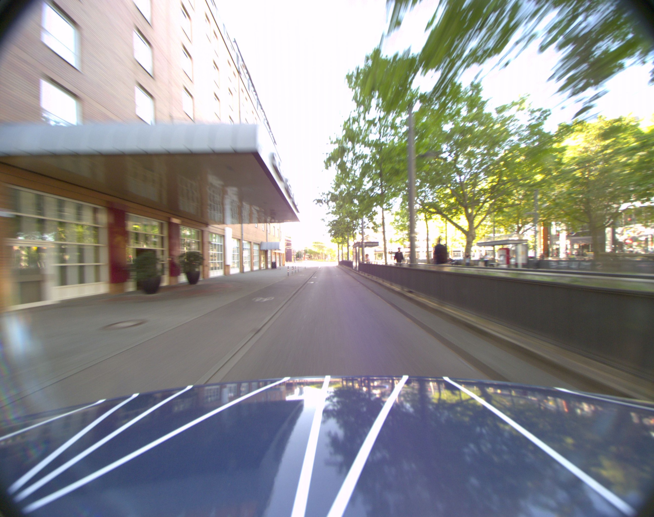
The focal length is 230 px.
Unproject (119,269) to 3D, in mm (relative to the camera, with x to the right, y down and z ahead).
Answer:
(-9220, 382, 10164)

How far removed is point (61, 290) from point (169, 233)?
238 inches

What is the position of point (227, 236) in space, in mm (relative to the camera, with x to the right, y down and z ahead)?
(-9386, -2238, 21361)

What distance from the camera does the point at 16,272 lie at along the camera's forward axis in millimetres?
7296

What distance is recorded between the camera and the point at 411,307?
22.4 ft

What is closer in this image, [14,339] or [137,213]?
[14,339]

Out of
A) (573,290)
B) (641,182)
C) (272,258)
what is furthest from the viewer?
(272,258)

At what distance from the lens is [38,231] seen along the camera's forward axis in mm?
7866

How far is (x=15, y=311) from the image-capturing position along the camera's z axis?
697cm

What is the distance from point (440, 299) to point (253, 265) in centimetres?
2712

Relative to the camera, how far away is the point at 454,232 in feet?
188

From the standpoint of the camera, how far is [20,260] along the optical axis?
7404 mm

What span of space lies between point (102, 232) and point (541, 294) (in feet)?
46.1

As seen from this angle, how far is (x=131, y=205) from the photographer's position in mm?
10964

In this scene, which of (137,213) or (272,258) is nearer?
(137,213)

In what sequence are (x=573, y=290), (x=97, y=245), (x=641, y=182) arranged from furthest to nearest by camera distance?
1. (x=641, y=182)
2. (x=97, y=245)
3. (x=573, y=290)

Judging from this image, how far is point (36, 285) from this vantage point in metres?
7.63

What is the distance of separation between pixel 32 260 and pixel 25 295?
116cm

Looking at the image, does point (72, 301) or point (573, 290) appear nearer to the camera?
point (573, 290)

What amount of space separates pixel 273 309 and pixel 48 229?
8131 mm

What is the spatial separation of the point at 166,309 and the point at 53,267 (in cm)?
422

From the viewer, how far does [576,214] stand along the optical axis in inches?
1142

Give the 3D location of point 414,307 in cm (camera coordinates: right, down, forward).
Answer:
(243, 131, 651)
